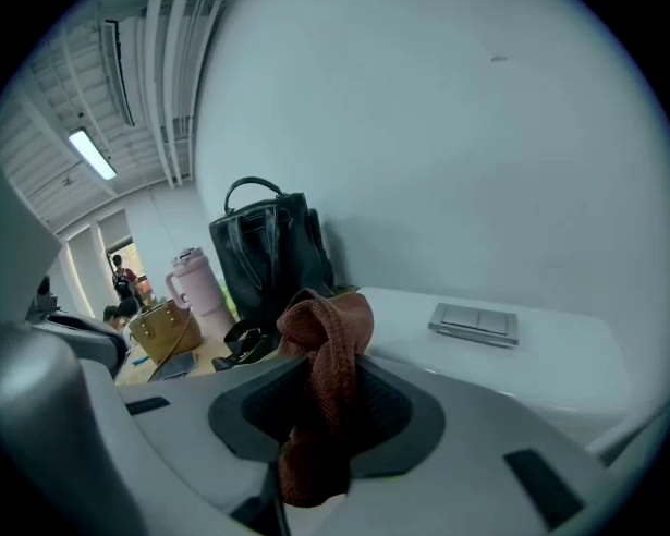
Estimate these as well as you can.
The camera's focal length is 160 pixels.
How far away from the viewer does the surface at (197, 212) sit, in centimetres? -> 253.2 cm.
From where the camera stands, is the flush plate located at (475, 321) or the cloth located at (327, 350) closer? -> The cloth.
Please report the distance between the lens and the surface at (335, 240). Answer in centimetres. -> 45.6 cm.
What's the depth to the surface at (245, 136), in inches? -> 22.9 in.
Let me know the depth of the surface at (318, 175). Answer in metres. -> 0.401 m.
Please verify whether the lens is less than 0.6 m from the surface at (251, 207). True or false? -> True.
